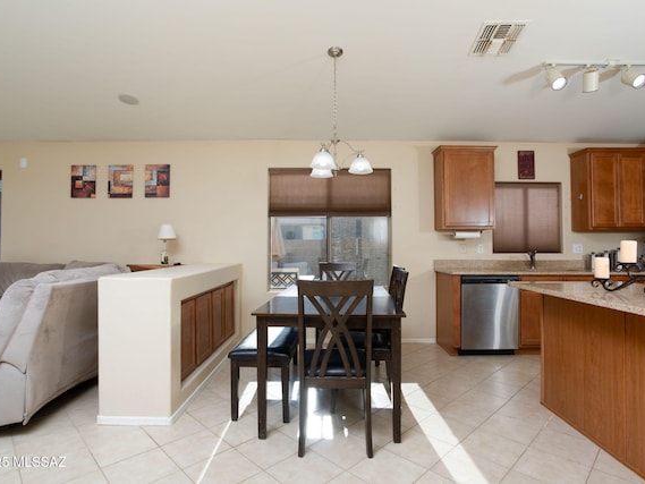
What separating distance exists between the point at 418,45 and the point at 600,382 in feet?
8.72

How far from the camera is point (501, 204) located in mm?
4060

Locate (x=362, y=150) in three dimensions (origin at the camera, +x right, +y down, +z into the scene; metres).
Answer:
(0.49, -1.12, 3.96)

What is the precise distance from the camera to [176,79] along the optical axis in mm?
3032

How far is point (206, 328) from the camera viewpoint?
294 centimetres

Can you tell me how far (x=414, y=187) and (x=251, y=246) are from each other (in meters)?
2.14

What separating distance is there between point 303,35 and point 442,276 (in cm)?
281

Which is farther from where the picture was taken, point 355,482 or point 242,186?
point 242,186

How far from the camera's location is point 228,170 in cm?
404

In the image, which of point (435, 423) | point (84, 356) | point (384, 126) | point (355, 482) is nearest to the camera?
point (355, 482)

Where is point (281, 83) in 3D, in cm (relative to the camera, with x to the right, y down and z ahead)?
(-38, -148, 305)

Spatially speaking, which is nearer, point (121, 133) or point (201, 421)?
point (201, 421)

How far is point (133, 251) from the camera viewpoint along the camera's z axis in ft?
13.3

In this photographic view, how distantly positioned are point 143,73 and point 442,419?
371 cm

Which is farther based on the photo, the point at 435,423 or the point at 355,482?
the point at 435,423

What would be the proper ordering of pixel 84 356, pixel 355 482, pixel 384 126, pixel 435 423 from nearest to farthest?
pixel 355 482 < pixel 435 423 < pixel 84 356 < pixel 384 126

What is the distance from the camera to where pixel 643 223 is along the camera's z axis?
3697mm

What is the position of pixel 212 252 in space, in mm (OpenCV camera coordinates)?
(-1346, 124, 4033)

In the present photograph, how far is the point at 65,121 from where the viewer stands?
368 centimetres

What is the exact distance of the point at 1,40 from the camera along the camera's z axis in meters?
2.65

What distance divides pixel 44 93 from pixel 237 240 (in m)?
2.34

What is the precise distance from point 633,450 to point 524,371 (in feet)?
4.64

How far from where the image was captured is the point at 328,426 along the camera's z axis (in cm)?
212
